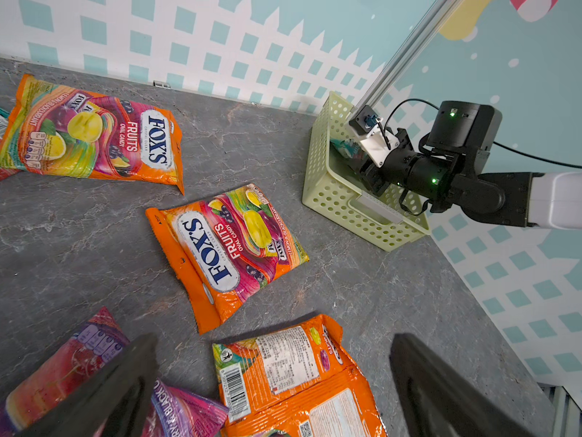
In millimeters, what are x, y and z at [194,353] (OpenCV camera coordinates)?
(-91, 118, 224)

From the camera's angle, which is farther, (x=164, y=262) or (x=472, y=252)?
(x=472, y=252)

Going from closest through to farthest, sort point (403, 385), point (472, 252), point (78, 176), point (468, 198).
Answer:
point (403, 385), point (78, 176), point (468, 198), point (472, 252)

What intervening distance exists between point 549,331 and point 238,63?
0.80 meters

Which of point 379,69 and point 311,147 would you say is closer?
point 311,147

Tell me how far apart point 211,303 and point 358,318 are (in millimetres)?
211

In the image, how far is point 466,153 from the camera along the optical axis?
1.086 ft

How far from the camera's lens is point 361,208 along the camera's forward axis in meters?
0.42

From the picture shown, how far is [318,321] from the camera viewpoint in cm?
30.0

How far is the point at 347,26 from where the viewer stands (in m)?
0.53

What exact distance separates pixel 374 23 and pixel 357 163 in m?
0.33

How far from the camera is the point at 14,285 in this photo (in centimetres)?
17.8

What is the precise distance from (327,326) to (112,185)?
11.59 inches

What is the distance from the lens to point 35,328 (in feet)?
0.57

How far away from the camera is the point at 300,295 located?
32.1 cm

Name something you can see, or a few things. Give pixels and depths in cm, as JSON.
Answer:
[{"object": "purple bag", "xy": [62, 370], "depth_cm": 14.6}, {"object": "label-up orange bag", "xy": [297, 378], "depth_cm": 24.2}]

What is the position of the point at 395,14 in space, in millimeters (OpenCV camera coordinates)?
(233, -432, 563)

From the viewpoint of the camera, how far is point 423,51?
643mm
